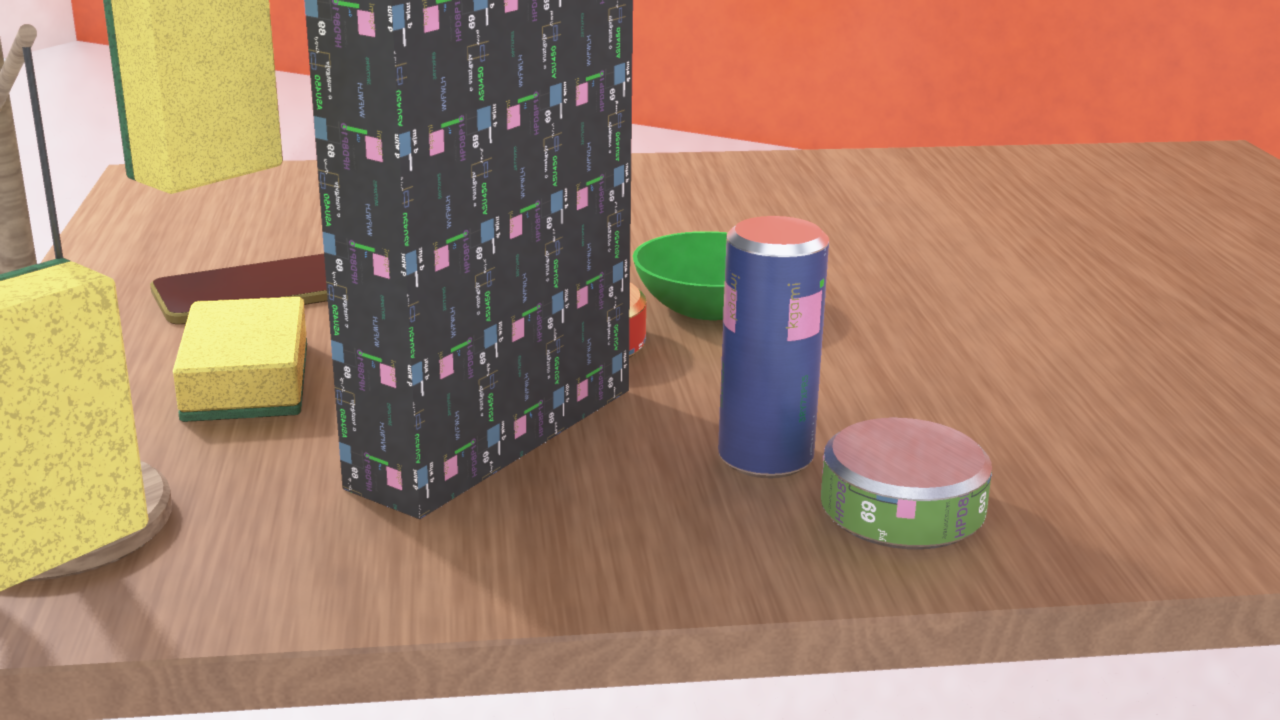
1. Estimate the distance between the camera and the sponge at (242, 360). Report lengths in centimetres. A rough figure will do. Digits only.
86
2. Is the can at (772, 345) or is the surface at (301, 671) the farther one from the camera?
can at (772, 345)
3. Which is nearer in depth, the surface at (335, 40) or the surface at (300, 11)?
surface at (335, 40)
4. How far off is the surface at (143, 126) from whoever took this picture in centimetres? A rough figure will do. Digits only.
66
